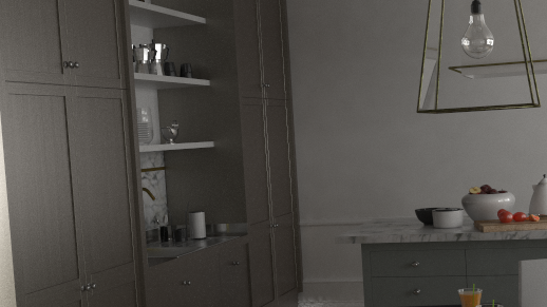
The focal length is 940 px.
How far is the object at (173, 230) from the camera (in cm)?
552.6
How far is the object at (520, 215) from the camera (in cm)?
452.7
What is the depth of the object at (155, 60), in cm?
519.6
